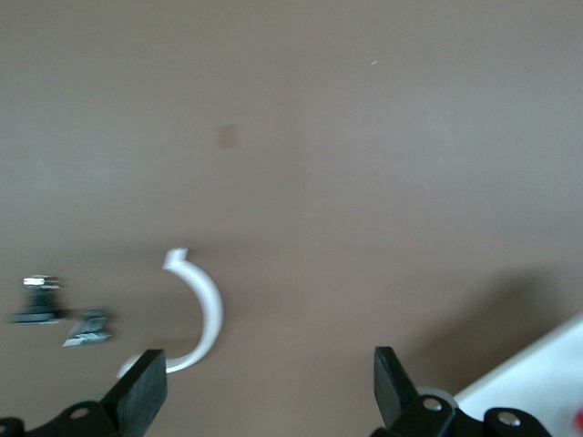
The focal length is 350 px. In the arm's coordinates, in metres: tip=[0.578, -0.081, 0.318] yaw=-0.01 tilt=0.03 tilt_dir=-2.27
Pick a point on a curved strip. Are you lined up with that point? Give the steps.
Curved strip: at (204, 305)
Where the gripper would land: (291, 241)
Offset right in the image ≈ -0.124 m
Offset up in the image ≈ -0.090 m
Image right, in the arm's axes = (cos(yaw), sin(yaw)) = (cos(-0.01), sin(-0.01)) = (1.000, -0.010)
Image up, in the arm's axes = (-sin(yaw), cos(yaw)) = (0.010, 1.000)
Move = offset right × image right + offset up × image up = -0.124 × (1.000, -0.010) + (-0.090) × (0.010, 1.000) = (-0.125, -0.089) m
Goal = tip + move = (0.578, -0.081) + (-0.125, -0.089) = (0.453, -0.170) m
Distance to move = √((-0.125)² + (-0.089)²) = 0.153 m
Lined up (within 0.02 m)? 0.153 ≥ 0.02, so no
